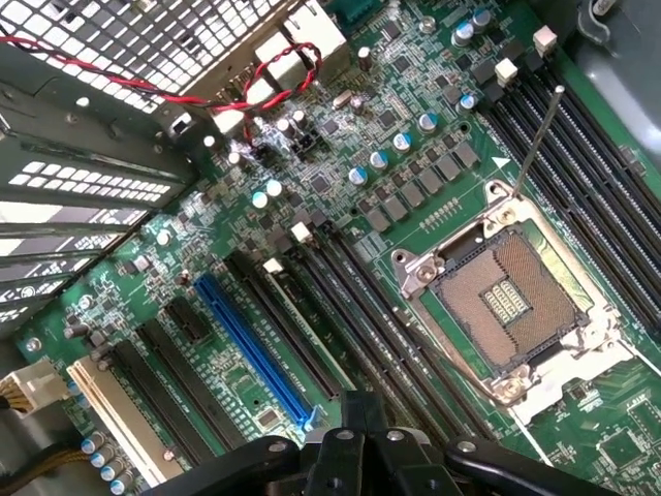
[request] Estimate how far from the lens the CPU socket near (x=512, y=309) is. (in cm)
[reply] 19.9 cm.
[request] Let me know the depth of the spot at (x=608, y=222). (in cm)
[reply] 18.7 cm.
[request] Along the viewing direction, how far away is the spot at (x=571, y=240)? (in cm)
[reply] 19.3 cm.
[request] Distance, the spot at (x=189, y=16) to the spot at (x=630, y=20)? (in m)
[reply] 0.165 m.
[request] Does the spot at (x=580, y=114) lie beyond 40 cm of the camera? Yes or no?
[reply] No.
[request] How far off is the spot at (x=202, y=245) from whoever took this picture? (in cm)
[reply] 21.5 cm.
